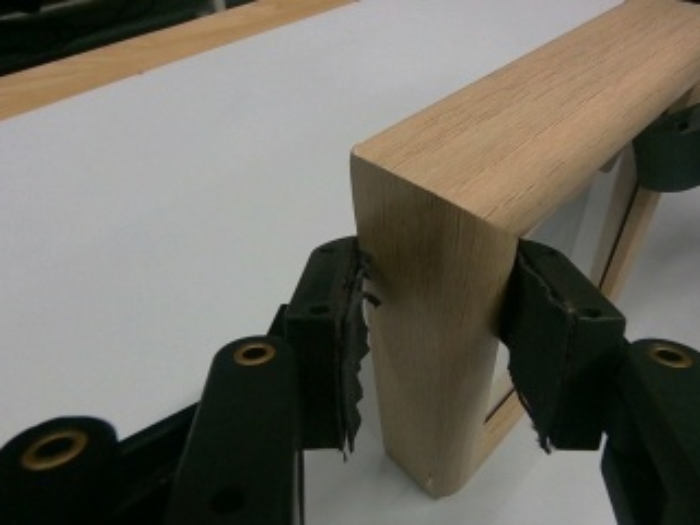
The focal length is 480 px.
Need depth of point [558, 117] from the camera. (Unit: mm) 89 millimetres.
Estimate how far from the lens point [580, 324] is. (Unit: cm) 6.4 centimetres.
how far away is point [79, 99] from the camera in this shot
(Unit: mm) 318 millimetres.
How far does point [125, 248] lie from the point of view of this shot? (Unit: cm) 23.3 centimetres.
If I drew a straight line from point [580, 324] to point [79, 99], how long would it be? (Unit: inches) 13.6 inches.
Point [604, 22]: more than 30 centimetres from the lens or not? Nope.
